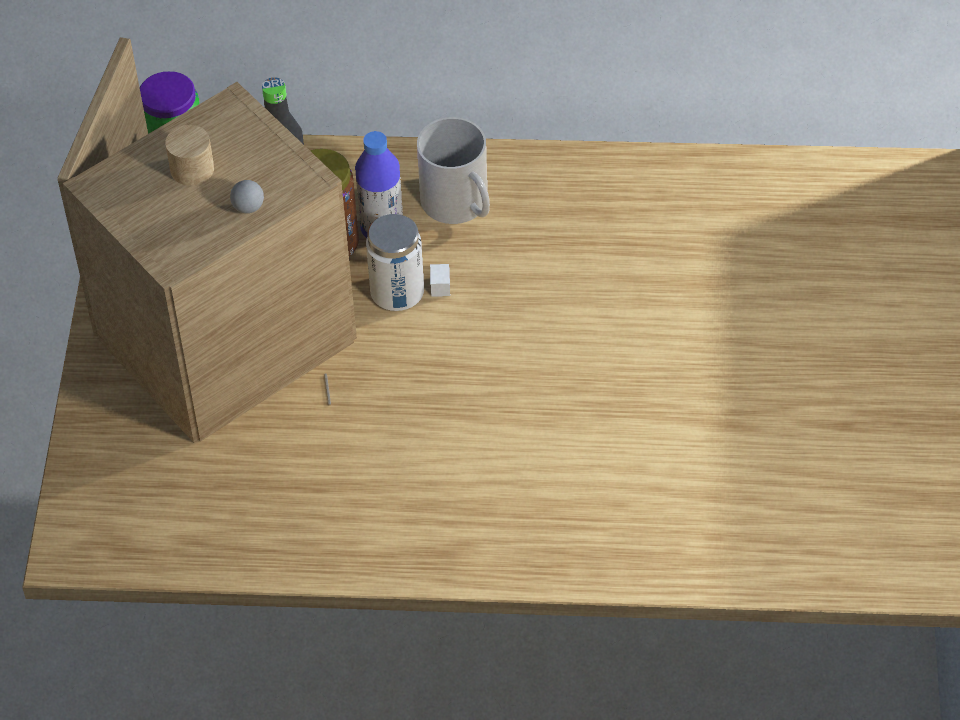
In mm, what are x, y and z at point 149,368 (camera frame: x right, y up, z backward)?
(-413, -11, -3174)

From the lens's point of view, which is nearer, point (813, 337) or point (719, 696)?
point (813, 337)

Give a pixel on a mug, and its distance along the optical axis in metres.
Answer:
(453, 170), 3.315 metres

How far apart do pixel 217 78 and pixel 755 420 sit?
158.9 cm

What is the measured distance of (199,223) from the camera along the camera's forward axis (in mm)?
3006

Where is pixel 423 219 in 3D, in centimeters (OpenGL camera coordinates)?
(-7.6, 18.9, -340.7)

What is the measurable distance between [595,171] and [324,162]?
399 mm

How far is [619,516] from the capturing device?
311.2cm

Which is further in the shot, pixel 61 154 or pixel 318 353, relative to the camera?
pixel 61 154

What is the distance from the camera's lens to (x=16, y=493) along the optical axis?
391.8cm

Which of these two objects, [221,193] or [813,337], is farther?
[813,337]

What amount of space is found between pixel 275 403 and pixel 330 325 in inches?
4.79

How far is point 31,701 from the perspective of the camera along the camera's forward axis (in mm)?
3695

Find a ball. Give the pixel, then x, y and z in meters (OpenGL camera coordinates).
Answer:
(246, 196), at (-0.275, 0.192, -2.983)

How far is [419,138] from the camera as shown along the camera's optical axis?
3.345 meters

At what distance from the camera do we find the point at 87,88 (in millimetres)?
4433

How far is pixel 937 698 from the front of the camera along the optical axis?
366.6 cm

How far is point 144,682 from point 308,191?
997 mm

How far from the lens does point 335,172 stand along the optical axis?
3265 mm
